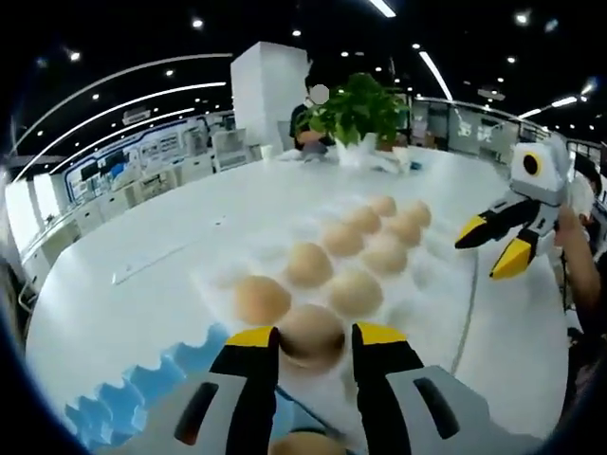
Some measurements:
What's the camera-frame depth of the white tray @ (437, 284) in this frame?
14.8 centimetres
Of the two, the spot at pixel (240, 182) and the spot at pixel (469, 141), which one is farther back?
the spot at pixel (469, 141)
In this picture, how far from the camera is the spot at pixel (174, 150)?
460.9 centimetres
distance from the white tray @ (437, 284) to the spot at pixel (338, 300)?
9.4 centimetres
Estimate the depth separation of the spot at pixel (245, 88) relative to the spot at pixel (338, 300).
249.0 centimetres
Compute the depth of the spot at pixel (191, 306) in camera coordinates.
18.2 centimetres
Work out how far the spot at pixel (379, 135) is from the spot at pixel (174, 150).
625.4 centimetres
